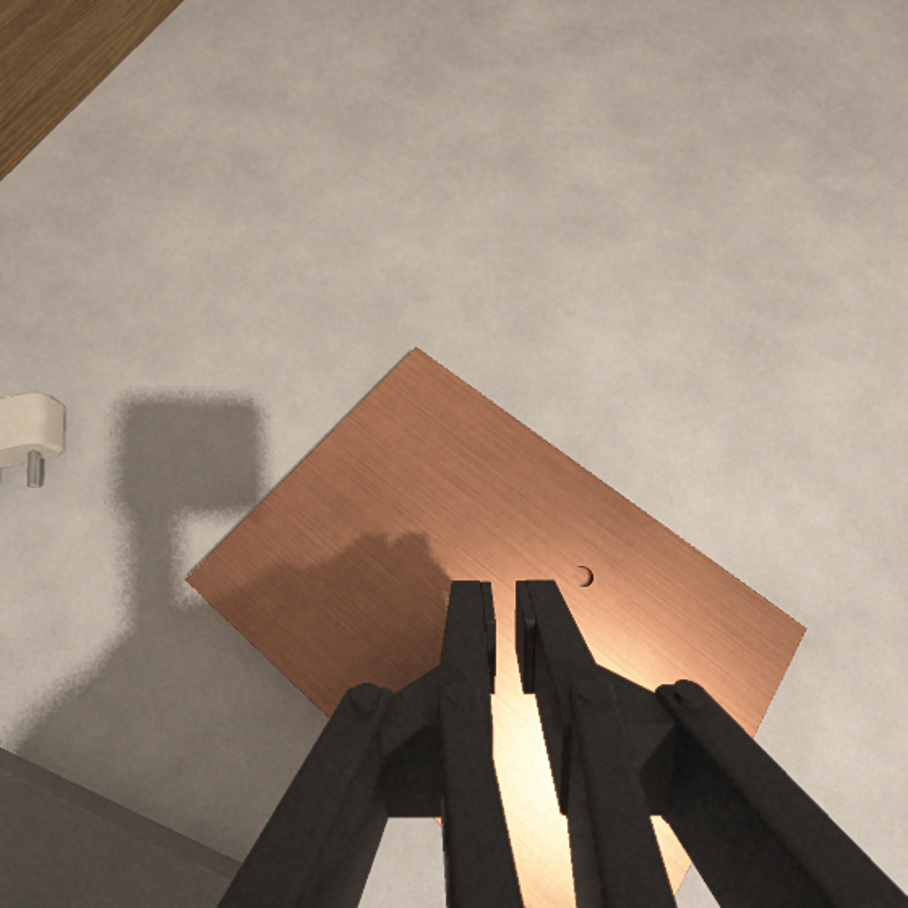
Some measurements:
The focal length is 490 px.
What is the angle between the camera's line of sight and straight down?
~21 degrees

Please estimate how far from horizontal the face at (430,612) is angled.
~0 degrees

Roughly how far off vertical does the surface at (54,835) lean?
~90 degrees

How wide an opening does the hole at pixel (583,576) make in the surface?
~0.9cm

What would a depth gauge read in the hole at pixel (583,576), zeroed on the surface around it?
~0.4cm

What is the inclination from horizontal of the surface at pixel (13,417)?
~0 degrees

